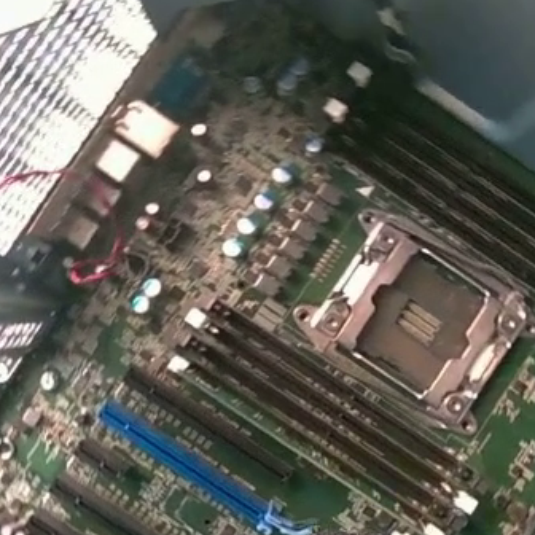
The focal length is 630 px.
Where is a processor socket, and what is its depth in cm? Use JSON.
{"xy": [435, 328], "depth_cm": 30.2}
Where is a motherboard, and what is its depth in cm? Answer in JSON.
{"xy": [357, 327], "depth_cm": 29.3}
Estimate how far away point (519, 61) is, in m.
0.236
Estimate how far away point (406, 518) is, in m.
0.277
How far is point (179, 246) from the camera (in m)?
0.301
